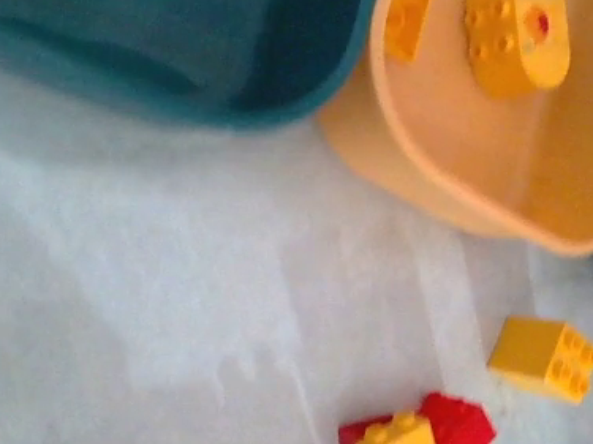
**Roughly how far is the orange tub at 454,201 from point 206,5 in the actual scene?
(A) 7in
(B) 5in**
B

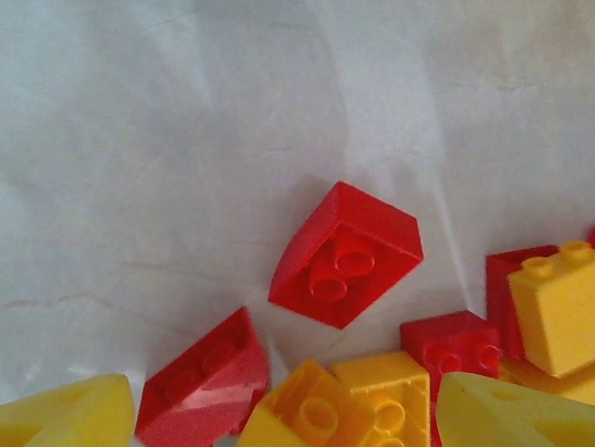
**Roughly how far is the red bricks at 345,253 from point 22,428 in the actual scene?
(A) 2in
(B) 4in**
B

